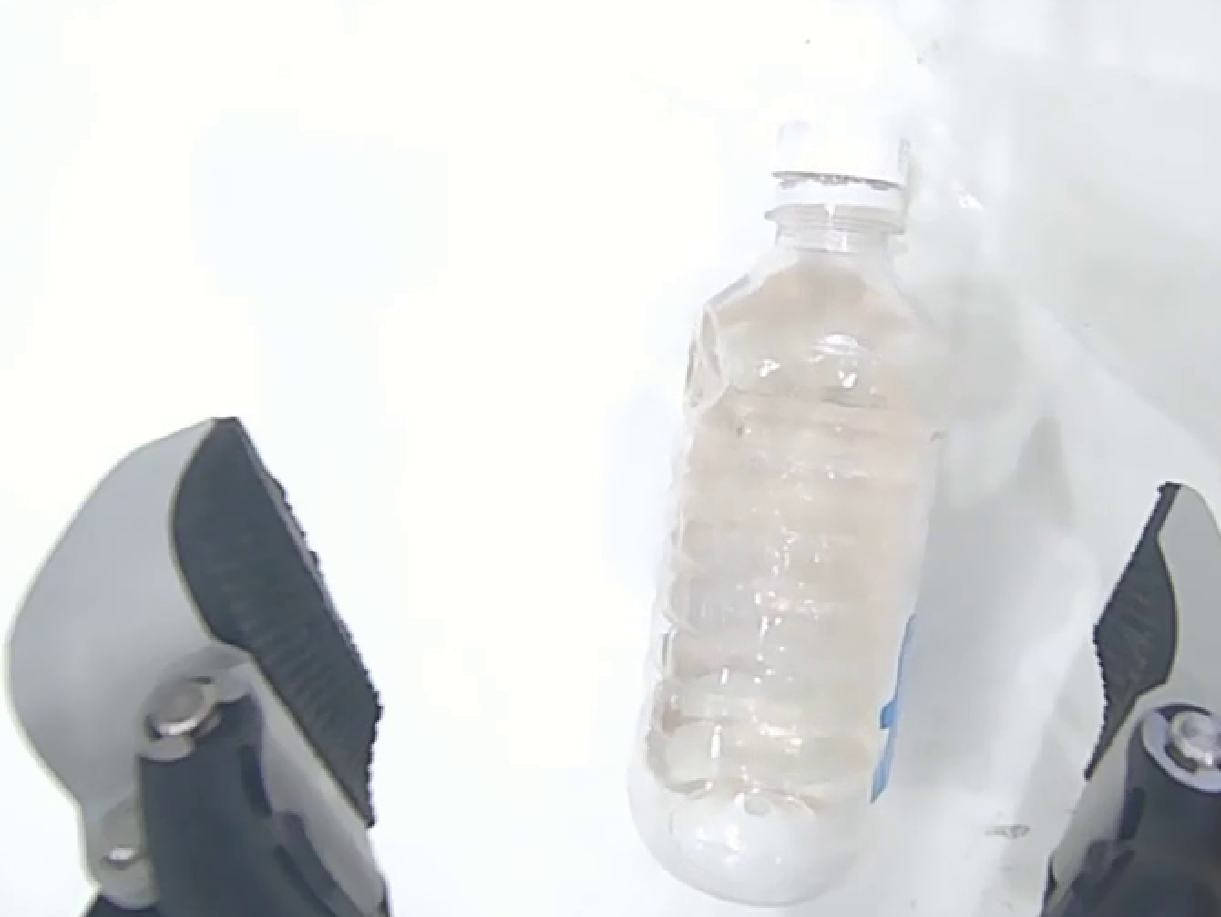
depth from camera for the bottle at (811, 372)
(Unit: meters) 0.179 m
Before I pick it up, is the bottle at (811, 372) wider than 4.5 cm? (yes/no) yes
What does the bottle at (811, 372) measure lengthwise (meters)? 0.176 m
